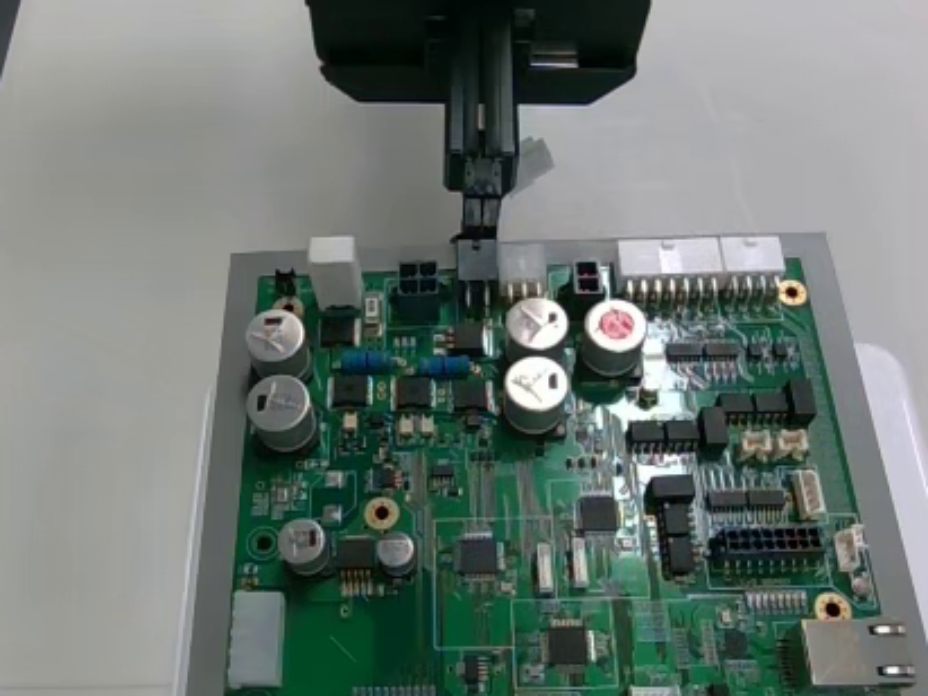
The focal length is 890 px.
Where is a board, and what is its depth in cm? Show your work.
Position in the image: (635, 599)
Endpoints: (241, 502), (852, 491)
Size in the image = √((852 - 241)² + (502 - 491)²) = 611 px
Real size ≈ 17.0 cm
Depth = focal length × real size / size in the image = 890 × 17.0 / 611 = 24.8 cm
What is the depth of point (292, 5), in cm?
56.4
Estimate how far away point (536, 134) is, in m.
0.51
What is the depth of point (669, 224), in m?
0.48
